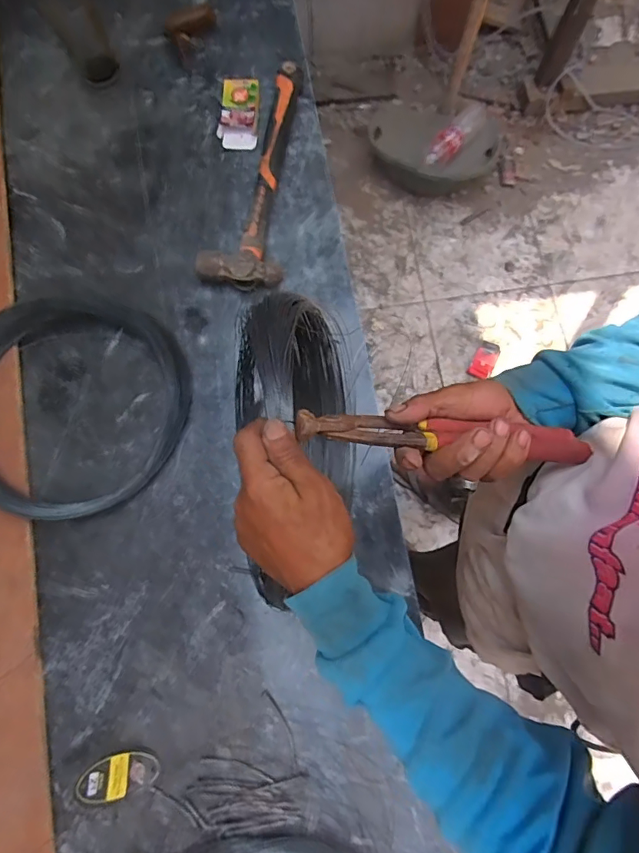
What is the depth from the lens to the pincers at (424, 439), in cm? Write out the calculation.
Edges: (296, 422), (591, 449)
Physical size across the line of sight ≈ 22.4 cm
Size in the image = √((591 − 296)² + (449 − 422)²) = 296 px
Focal length ≈ 480 px
Depth = focal length × physical size / size in the image = 480 × 22.4 / 296 = 36.3 cm
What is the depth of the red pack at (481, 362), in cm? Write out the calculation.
Edges: (492, 342), (476, 379)
Physical size across the line of sight ≈ 12.0 cm
Size in the image = √((492 − 476)² + (379 − 342)²) = 40 px
Depth = focal length × physical size / size in the image = 480 × 12.0 / 40 = 144.0 cm
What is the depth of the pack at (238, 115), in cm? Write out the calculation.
Edges: (240, 78), (236, 151)
Physical size across the line of sight ≈ 11.0 cm
Size in the image = √((240 − 236)² + (151 − 78)²) = 73 px
Depth = focal length × physical size / size in the image = 480 × 11.0 / 73 = 72.3 cm
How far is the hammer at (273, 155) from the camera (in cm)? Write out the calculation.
Edges: (283, 62), (260, 287)
Physical size across the line of sight ≈ 32.6 cm
Size in the image = √((283 − 260)² + (287 − 62)²) = 226 px
Depth = focal length × physical size / size in the image = 480 × 32.6 / 226 = 69.2 cm
